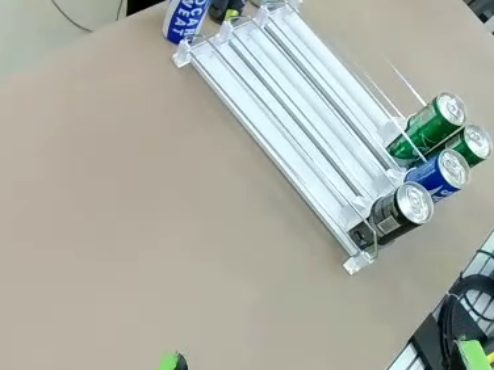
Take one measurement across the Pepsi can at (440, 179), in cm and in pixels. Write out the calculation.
Physical size ≈ 5.0 cm
Edge pixels: (429, 159), (449, 195)
Apparent size = √((449 − 429)² + (195 − 159)²) = 41 px
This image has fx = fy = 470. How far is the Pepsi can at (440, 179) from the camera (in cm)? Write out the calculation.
Distance = focal length × physical size ÷ apparent size = 470 × 5.0 ÷ 41 = 57.3 cm
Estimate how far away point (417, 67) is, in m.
0.800
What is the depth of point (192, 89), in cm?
60.7
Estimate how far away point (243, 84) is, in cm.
63.7
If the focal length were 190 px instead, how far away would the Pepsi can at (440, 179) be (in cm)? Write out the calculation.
Distance = focal length × physical size ÷ apparent size = 190 × 5.0 ÷ 41 = 23.2 cm
